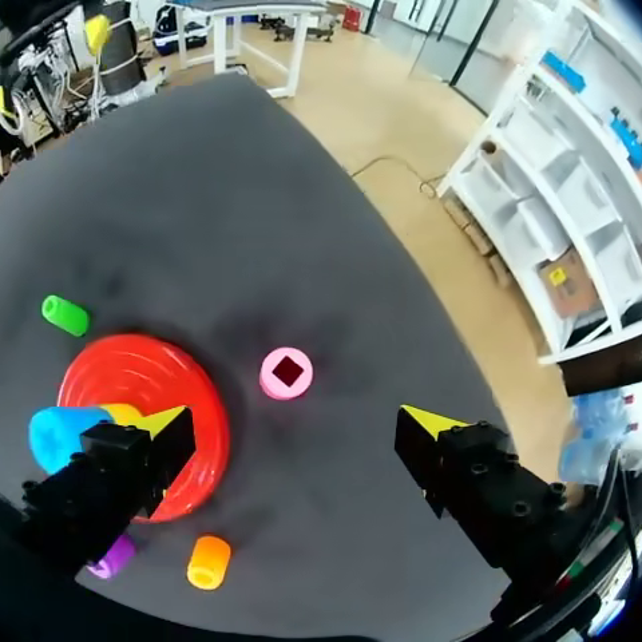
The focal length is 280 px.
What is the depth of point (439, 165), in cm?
138.4
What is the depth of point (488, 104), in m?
1.722
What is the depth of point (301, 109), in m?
1.400
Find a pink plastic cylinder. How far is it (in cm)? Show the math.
Location: (286, 368)
Edge pixels: (260, 373), (312, 373)
Apparent span = 312 - 260 = 52 px
Actual span ≈ 3.6 cm
Depth = focal length · actual span / apparent span = 280 · 3.6 / 52 = 19.4 cm
